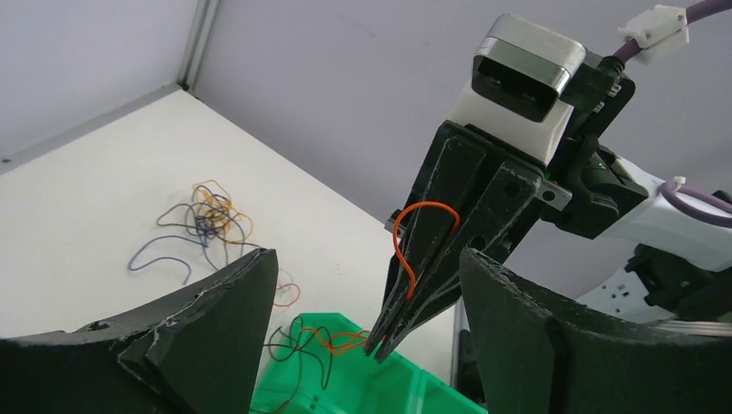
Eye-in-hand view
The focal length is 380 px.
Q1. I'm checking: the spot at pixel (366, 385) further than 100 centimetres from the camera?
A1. no

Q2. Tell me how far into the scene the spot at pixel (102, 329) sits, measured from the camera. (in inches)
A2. Maybe 2.7 inches.

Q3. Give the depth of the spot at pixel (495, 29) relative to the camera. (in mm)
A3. The spot at pixel (495, 29) sits about 165 millimetres away.

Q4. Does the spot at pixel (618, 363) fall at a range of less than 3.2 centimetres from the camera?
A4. no

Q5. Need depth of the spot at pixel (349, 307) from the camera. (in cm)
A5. Roughly 61.8 centimetres.

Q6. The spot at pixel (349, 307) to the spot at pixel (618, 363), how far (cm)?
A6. My estimate is 58.6 centimetres.

